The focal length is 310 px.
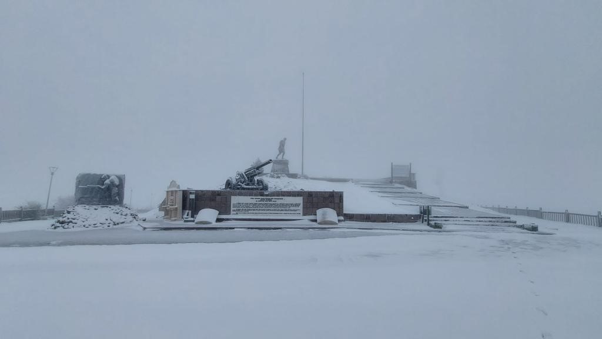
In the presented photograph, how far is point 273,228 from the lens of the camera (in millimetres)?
12633

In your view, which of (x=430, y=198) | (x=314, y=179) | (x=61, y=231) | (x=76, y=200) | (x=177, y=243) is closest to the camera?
(x=177, y=243)

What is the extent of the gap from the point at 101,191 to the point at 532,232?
58.6 ft

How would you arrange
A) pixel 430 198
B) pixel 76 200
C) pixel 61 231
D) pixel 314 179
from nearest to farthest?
1. pixel 61 231
2. pixel 76 200
3. pixel 430 198
4. pixel 314 179

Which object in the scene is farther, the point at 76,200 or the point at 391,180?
the point at 391,180

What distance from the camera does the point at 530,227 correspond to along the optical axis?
12.7 meters

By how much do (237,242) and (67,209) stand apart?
8.72 meters

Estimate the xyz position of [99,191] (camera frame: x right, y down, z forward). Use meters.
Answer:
(-8.77, 0.96, 13.60)

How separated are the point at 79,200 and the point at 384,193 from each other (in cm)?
1811

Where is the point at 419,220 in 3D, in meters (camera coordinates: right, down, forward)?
(5.65, 2.45, 14.93)

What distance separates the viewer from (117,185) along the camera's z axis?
46.3 feet

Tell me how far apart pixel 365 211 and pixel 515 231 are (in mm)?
6232

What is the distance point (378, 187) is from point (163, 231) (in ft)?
61.0

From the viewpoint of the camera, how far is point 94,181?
13.7 meters

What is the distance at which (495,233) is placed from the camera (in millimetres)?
10891

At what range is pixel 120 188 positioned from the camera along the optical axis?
568 inches

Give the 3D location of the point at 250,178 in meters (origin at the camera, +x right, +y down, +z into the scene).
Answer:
(-2.83, 0.51, 17.61)

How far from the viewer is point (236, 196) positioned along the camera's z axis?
15.8 m

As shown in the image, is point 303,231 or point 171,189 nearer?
point 303,231

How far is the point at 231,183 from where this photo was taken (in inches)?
687

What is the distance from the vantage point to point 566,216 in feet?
57.9

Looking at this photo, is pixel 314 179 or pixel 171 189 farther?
pixel 314 179

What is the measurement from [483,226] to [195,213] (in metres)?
13.4
